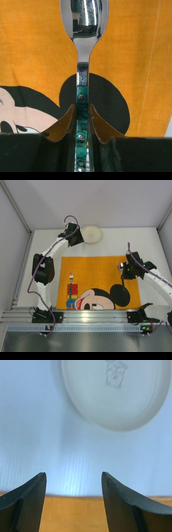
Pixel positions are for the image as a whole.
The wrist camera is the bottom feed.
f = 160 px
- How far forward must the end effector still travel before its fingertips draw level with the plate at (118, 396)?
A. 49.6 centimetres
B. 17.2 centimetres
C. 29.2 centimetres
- B
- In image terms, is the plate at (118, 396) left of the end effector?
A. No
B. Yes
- A
